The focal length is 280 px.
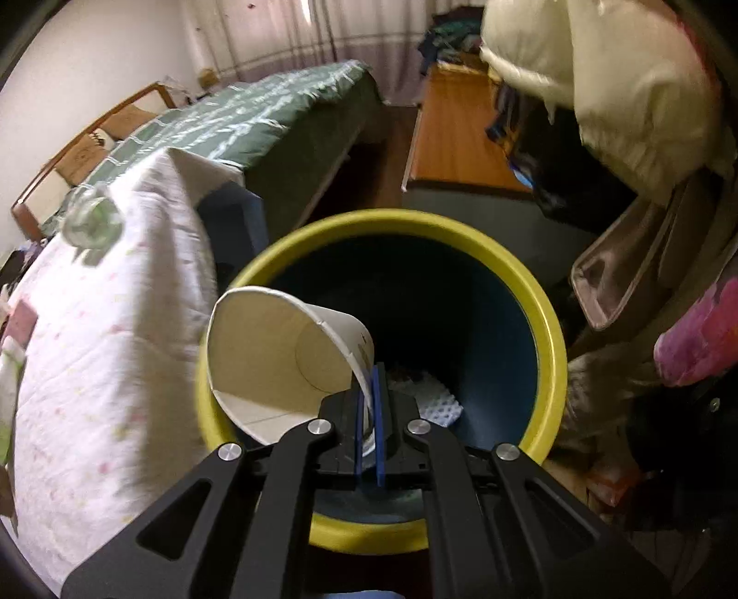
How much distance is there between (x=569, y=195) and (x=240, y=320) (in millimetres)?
339

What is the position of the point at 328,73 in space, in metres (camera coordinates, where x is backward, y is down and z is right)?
(-1.230, -1.318, -0.217)

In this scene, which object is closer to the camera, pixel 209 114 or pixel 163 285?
pixel 163 285

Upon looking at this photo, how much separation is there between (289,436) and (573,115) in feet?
1.05

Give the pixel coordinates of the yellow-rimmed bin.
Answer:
(551, 332)

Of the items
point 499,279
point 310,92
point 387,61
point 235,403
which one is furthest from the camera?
point 387,61

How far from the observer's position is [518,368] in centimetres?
17.5

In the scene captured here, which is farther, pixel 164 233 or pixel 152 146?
pixel 152 146

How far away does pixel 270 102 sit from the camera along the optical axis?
958mm

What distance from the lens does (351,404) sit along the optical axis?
0.09 metres

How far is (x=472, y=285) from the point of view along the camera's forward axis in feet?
0.72

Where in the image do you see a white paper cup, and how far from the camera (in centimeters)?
[281,349], 15.6 centimeters

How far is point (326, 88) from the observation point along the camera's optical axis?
3.345 feet

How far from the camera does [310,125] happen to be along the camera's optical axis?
0.94 meters

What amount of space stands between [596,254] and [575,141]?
11.9 cm

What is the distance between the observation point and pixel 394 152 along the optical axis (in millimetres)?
1765

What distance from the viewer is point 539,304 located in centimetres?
15.9

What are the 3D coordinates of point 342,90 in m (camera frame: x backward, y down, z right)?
(-1.150, -1.081, -0.117)

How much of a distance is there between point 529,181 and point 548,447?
49.3cm
